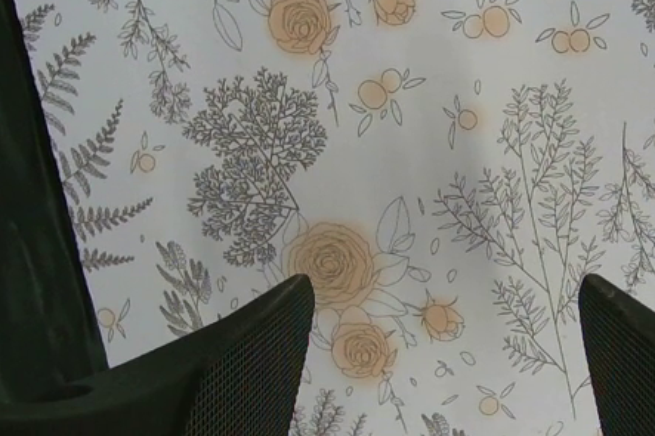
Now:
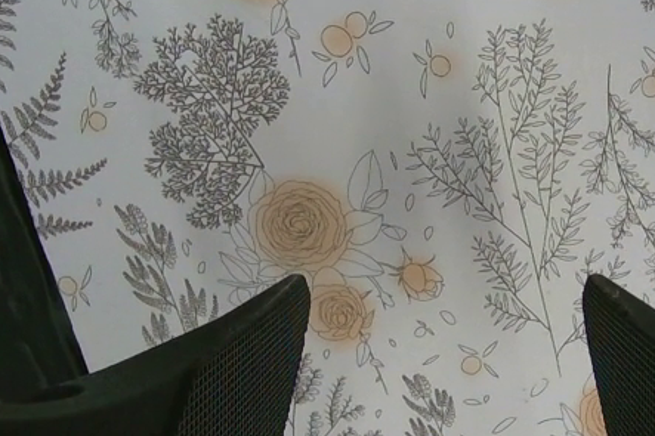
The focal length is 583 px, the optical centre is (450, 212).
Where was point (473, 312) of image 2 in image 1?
[492, 354]
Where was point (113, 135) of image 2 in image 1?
[159, 176]
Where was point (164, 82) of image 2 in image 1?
[211, 128]
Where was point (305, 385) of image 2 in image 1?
[327, 421]
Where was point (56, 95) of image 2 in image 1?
[111, 138]
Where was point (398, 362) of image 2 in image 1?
[418, 401]
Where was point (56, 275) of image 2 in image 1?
[96, 307]
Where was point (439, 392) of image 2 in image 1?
[457, 432]
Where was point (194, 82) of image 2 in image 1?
[238, 128]
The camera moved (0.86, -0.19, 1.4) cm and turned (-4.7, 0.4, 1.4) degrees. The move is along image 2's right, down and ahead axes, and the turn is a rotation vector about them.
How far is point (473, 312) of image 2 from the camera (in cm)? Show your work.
Same point in image 1: (492, 354)
Lens distortion: small
Corrected for the turn = (492, 354) rotated by (4.7, -0.4, -1.4) degrees = (490, 303)
Parallax in x = 490 − 473 = 17 px
Pixels from centre = 490 − 450 = 40 px
Depth = (focal length × move right − pixels from centre × move ahead) ÷ parallax = (583 × 0.86 − 40 × 1.4) ÷ 17 = (501.38 − 56) ÷ 17 = 445.38 ÷ 17 = 26.2 cm
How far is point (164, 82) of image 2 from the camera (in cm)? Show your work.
Same point in image 1: (211, 128)
Lens distortion: small
Corrected for the turn = (211, 128) rotated by (4.7, -0.4, -1.4) degrees = (200, 84)
Parallax in x = 200 − 164 = 36 px
Pixels from centre = 200 − 450 = -250 px
Depth = (focal length × move right − pixels from centre × move ahead) ÷ parallax = (583 × 0.86 − (-250) × 1.4) ÷ 36 = (501.38 − (-350)) ÷ 36 = 851.38 ÷ 36 = 23.6 cm
